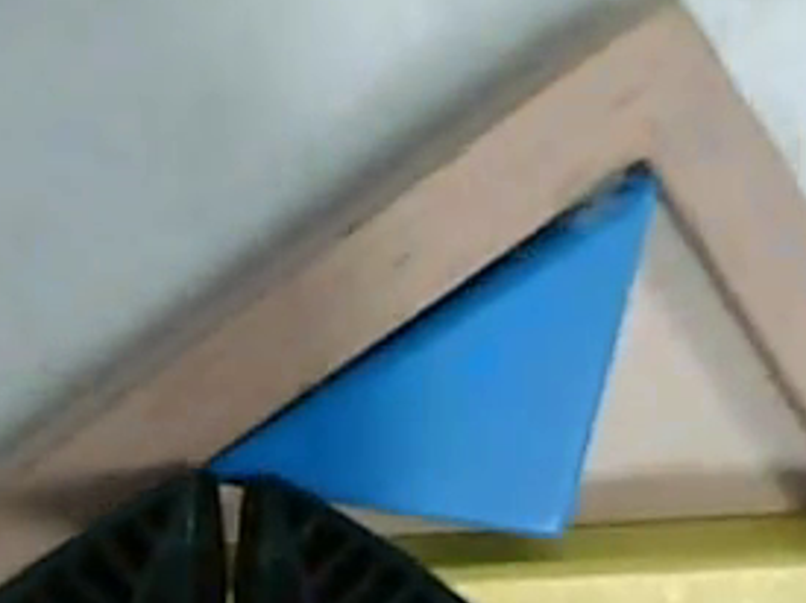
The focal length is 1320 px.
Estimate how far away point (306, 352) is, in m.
0.128
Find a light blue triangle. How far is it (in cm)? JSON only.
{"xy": [461, 420], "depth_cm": 13.0}
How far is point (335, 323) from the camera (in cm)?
12.7
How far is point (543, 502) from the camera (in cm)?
13.3
